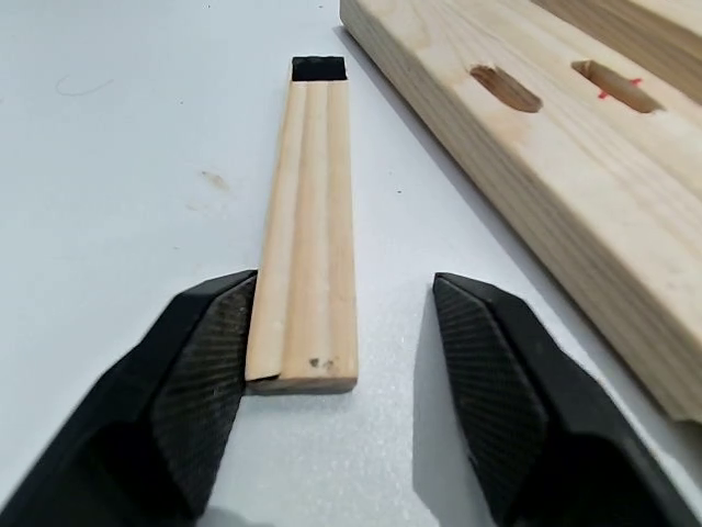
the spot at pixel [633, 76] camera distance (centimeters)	13.8
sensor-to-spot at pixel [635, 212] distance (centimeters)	8.9
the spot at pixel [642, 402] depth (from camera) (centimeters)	8.3
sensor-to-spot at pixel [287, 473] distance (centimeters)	7.8
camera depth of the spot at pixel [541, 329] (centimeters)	6.3
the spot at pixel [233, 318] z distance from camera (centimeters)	7.7
